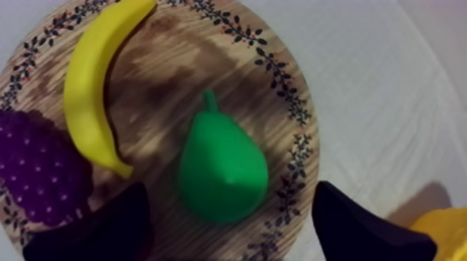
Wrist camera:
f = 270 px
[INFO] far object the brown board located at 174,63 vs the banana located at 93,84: brown board
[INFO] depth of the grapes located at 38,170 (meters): 0.142
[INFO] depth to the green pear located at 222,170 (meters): 0.162
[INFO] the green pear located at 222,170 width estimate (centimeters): 6.1
